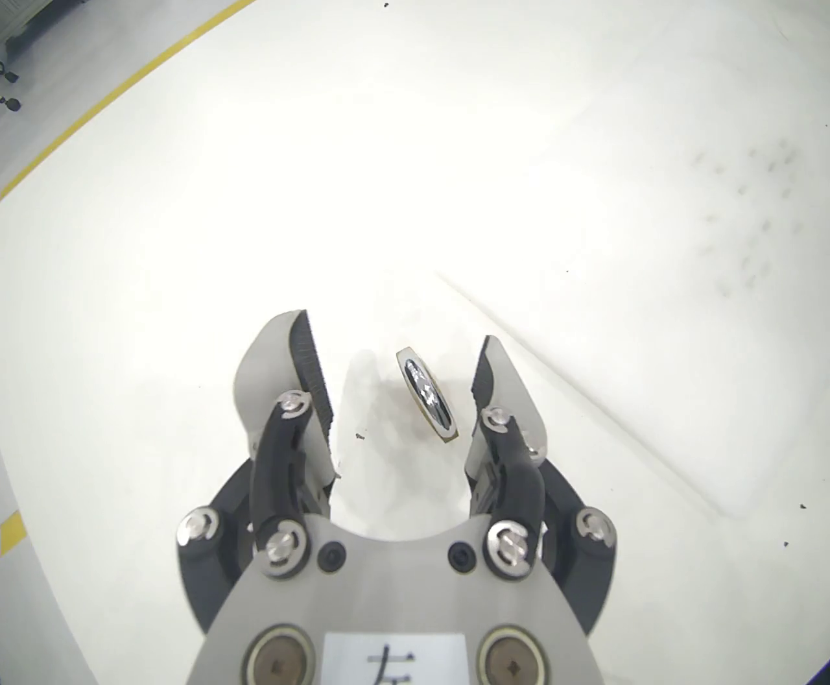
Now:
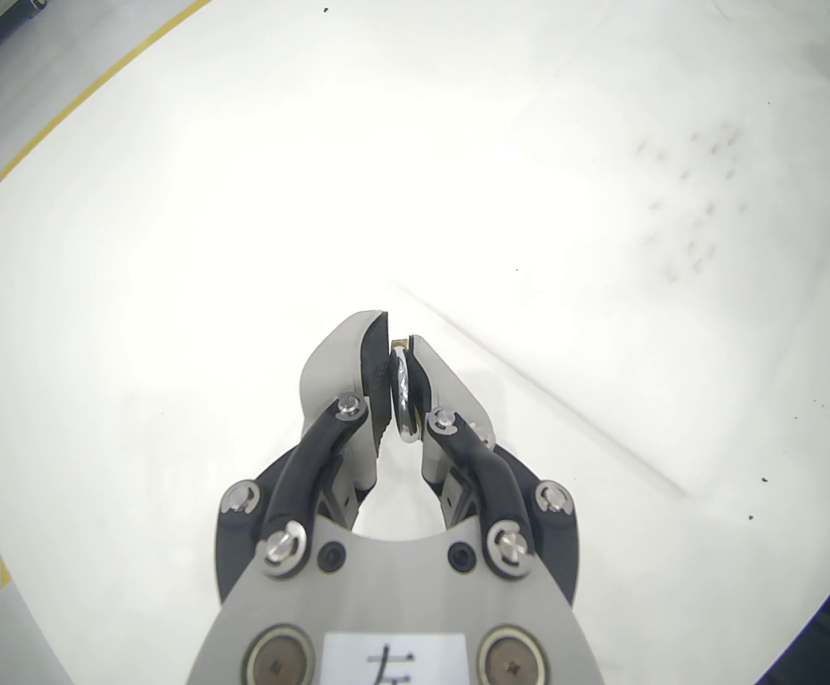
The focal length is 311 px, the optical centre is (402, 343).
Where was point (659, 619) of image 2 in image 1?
[684, 640]
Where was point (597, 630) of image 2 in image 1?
[620, 646]
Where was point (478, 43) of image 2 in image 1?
[537, 46]
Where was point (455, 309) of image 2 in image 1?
[500, 307]
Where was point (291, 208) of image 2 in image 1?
[342, 197]
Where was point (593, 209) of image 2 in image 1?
[647, 217]
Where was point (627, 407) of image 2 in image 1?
[671, 420]
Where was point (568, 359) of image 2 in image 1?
[613, 366]
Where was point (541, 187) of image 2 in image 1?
[595, 192]
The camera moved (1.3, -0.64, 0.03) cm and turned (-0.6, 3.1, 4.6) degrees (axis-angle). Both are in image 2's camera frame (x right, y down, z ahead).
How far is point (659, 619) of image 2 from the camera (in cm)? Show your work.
Same point in image 1: (684, 640)
Lens distortion: too large to triangulate
Estimated depth ≈ 14.5 cm
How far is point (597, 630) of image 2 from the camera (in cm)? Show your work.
Same point in image 1: (620, 646)
Lens distortion: too large to triangulate
Estimated depth ≈ 14.7 cm
